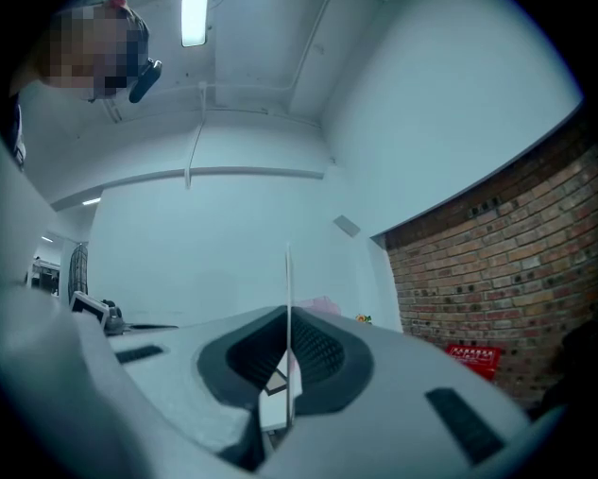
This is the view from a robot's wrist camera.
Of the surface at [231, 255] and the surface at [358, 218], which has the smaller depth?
The surface at [231, 255] is nearer.
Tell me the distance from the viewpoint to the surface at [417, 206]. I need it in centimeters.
I'd estimate 70.9 centimeters.
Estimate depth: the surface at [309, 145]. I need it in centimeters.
Approximately 139.0 centimeters.
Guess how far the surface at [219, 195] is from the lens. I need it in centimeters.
Estimated at 100.1 centimeters.
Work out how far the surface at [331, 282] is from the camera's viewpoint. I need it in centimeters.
Its depth is about 105.1 centimeters.
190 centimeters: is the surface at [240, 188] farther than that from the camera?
no
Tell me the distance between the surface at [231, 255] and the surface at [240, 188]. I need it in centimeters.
It's about 55.2 centimeters.
